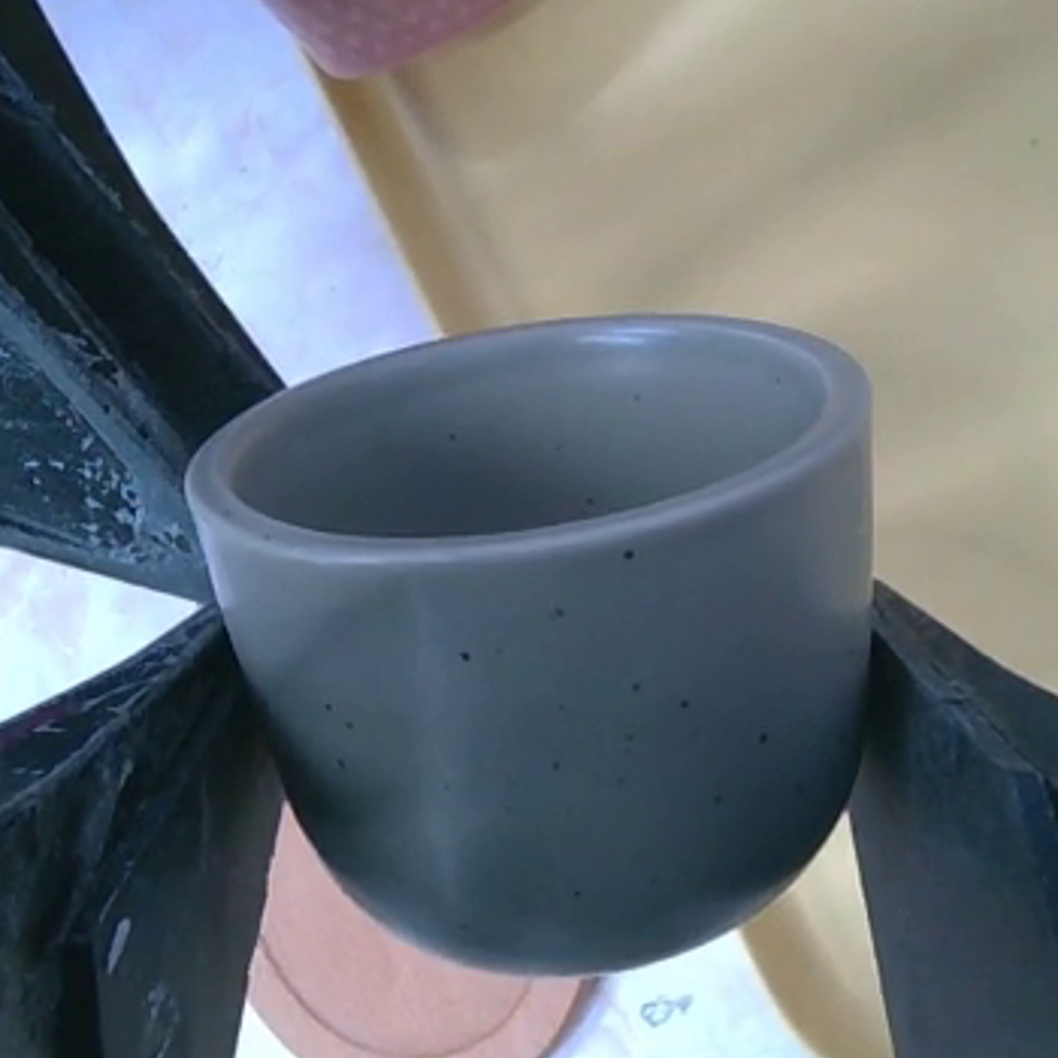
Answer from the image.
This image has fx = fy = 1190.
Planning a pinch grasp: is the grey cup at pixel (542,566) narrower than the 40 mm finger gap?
no
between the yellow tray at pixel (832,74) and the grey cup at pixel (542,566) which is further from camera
the yellow tray
